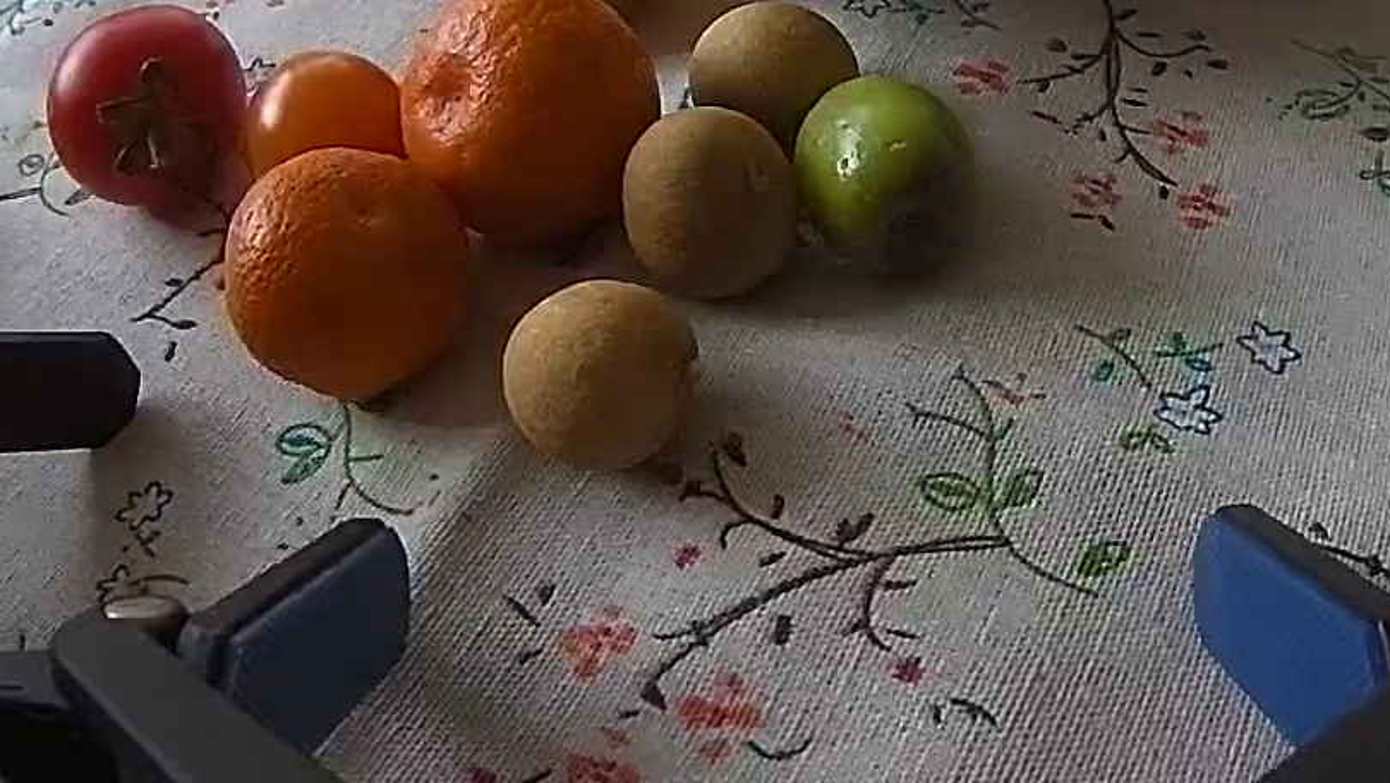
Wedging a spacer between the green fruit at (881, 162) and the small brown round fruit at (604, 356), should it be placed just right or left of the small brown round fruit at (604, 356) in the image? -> right
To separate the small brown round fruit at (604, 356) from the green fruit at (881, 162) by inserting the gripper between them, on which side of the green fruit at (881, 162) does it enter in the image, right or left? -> left
